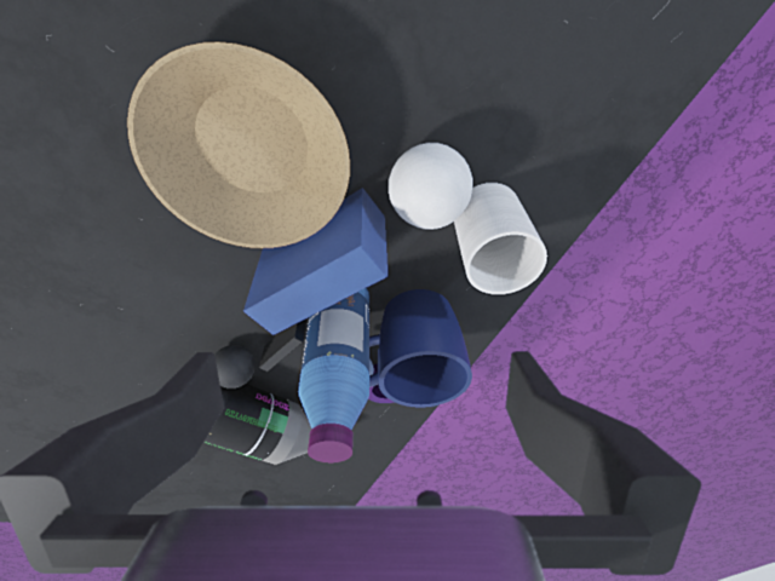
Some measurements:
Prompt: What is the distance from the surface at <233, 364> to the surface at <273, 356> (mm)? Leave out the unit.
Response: 39

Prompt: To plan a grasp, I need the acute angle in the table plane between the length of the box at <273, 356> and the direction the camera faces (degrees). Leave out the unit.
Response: 45

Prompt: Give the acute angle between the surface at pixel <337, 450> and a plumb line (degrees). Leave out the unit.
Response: 90

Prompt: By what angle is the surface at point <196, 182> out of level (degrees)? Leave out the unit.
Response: 45

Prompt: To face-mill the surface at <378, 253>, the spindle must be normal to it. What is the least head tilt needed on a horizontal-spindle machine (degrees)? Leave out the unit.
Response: 0

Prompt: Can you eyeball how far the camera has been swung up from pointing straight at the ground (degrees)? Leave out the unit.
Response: 42

